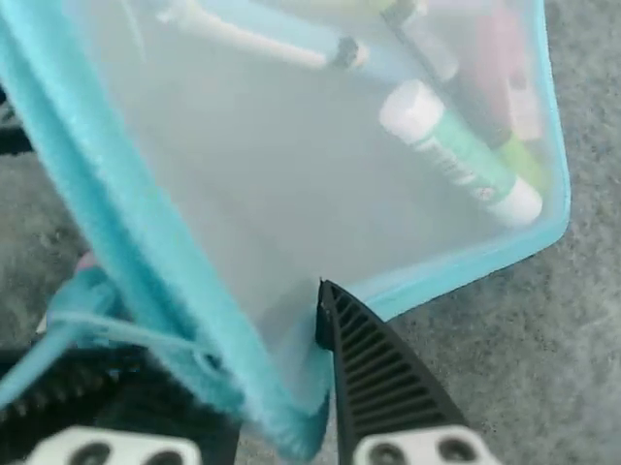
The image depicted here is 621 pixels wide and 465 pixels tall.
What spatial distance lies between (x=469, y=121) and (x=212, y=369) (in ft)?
0.567

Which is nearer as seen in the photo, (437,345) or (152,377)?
(152,377)

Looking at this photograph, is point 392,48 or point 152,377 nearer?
point 152,377

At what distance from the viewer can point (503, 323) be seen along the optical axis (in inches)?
7.83

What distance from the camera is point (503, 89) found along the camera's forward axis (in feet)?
0.682

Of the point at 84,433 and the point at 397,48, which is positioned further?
the point at 397,48

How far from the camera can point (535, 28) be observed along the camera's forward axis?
214 mm

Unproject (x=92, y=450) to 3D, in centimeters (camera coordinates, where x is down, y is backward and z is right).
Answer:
(3.2, -6.4, -3.3)

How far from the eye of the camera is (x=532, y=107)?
0.693 feet

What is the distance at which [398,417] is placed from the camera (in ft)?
0.255

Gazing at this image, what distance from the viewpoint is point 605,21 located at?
220mm

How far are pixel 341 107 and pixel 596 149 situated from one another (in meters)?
0.134

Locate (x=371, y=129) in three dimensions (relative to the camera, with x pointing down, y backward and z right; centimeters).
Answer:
(-4.1, -17.1, 2.0)

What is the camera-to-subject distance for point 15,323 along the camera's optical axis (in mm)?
172

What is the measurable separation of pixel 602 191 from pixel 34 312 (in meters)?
0.257

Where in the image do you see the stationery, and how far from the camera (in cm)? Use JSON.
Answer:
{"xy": [456, 154], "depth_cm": 17.6}

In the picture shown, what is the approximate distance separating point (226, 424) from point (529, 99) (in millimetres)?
203

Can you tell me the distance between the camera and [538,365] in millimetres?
199
